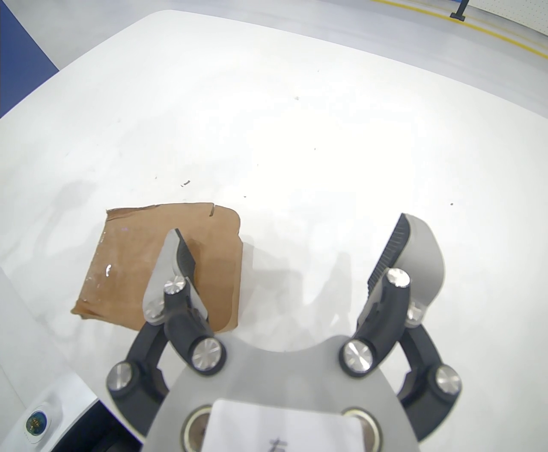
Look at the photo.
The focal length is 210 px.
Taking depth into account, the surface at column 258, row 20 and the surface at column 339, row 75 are 2289 millimeters apart.
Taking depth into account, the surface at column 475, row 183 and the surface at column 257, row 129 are 281 millimeters apart.
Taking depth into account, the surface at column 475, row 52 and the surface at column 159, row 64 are 2403 millimeters apart.
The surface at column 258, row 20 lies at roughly 1903 millimeters from the camera.
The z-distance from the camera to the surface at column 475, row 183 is 241 millimeters.
